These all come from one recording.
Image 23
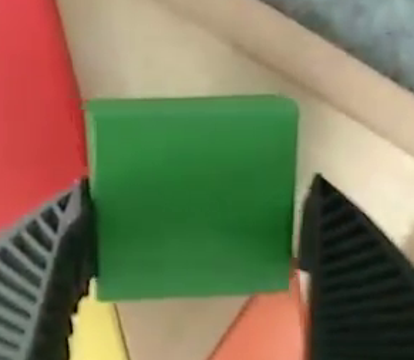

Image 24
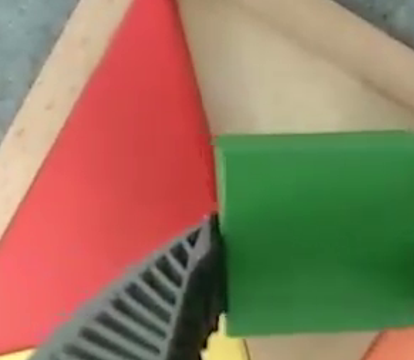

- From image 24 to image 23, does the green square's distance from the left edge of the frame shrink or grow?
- Shrink.
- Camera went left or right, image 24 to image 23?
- Right.
